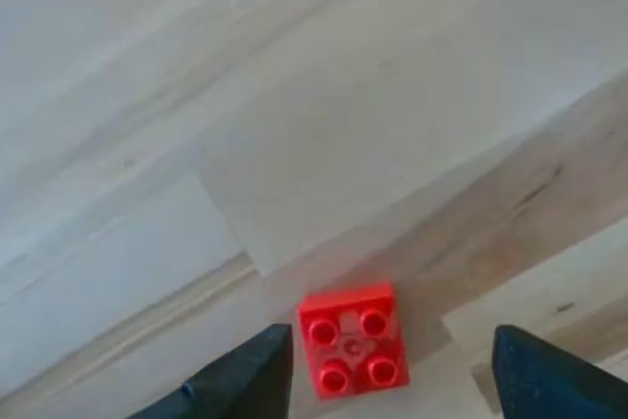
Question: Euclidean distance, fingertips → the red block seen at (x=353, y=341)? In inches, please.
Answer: I'd put it at 2.1 in.

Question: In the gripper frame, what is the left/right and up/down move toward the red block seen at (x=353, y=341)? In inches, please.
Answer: You'd move 0.4 in to the left and 0.9 in down.

